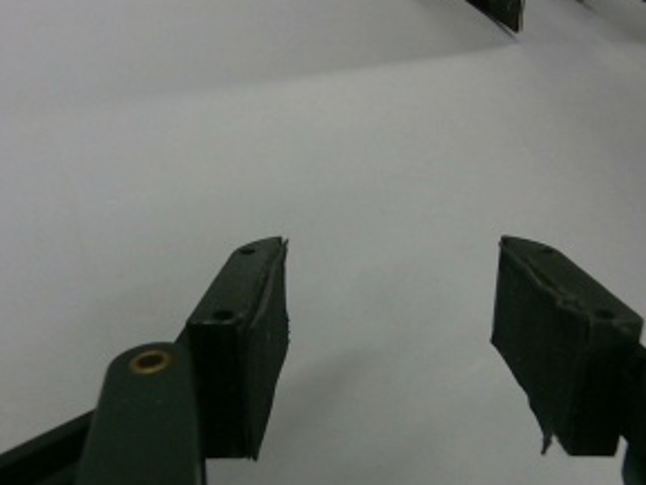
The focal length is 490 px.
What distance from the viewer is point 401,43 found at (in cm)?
25.8

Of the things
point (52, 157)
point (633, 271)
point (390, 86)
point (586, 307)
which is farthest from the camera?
point (390, 86)

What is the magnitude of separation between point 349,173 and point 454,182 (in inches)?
1.79

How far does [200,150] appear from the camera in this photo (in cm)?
18.3

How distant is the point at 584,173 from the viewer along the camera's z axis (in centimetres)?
22.2

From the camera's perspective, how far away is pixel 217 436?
0.074 m

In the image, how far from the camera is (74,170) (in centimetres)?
16.7

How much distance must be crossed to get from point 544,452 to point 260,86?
0.175m

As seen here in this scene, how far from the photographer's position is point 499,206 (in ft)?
0.644

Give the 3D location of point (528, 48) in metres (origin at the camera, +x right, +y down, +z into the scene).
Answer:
(0.125, -0.118, 0.284)

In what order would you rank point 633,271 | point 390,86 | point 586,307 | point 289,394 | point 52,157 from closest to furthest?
1. point 586,307
2. point 289,394
3. point 52,157
4. point 633,271
5. point 390,86

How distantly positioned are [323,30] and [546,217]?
0.146 meters

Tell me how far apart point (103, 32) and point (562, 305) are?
8.57 inches

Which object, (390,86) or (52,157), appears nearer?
(52,157)

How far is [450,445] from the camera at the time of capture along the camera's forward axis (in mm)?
133

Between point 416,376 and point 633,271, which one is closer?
point 416,376

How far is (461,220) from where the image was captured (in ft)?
0.614

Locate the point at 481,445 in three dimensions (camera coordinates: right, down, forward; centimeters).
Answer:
(4.5, 5.8, 13.5)

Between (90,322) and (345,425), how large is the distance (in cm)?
7.5

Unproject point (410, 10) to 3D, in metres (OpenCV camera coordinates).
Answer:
(0.052, -0.138, 0.283)

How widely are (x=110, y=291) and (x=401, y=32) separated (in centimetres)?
20.7

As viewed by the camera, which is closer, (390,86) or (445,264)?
(445,264)

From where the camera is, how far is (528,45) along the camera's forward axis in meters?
0.285
